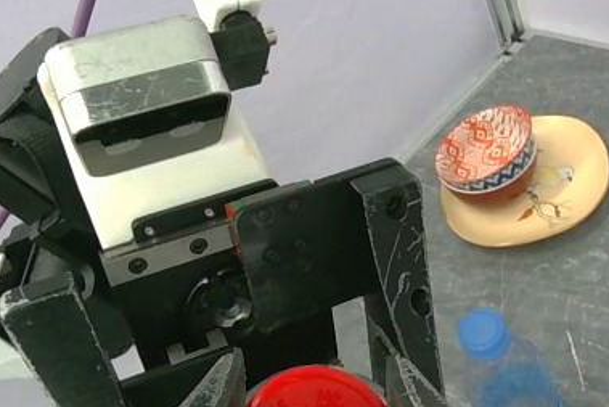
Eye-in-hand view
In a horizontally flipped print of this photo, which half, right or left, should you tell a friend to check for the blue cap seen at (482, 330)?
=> left
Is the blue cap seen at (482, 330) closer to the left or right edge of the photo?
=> right
